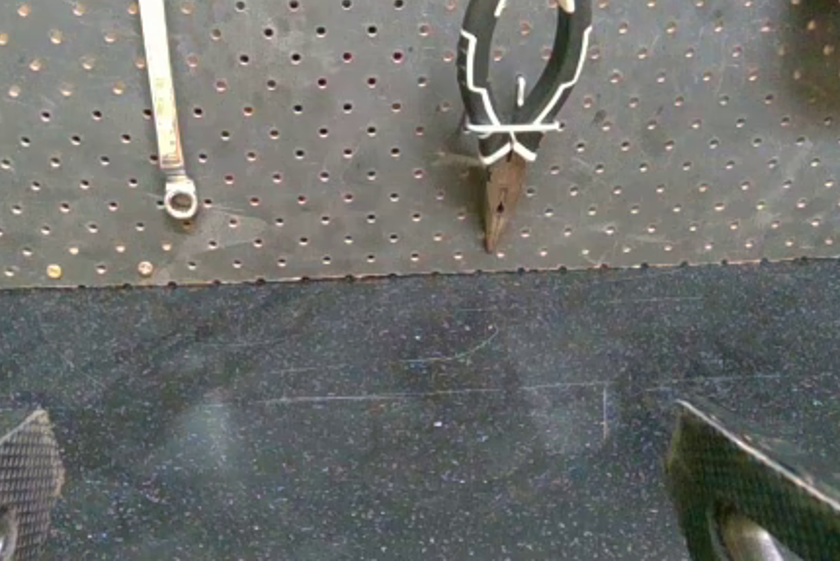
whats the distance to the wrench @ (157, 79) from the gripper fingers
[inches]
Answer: 10.0 inches, roughly.
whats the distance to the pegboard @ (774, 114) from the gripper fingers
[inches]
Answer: 14.1 inches, roughly.
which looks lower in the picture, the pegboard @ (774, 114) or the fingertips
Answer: In the picture, the fingertips appear lower than the pegboard @ (774, 114).
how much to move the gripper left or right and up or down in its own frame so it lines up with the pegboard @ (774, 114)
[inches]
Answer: Move 8.7 inches to the right and 1.3 inches down.
